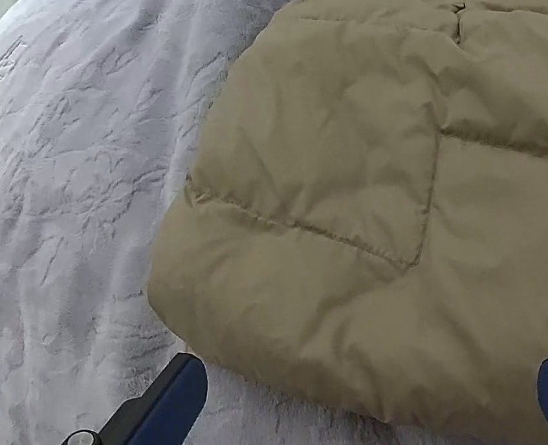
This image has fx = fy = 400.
<question>hey which is further back, the surface at x=217, y=138 or the surface at x=118, y=76</question>
<answer>the surface at x=118, y=76</answer>
<question>Is distance camera to the surface at x=418, y=423 smaller than 8.1 centimeters? Reply YES or NO.</question>
<answer>NO</answer>
<question>Is the surface at x=499, y=360 set back farther from the camera than the surface at x=110, y=235? Reply YES or NO.</question>
<answer>NO</answer>
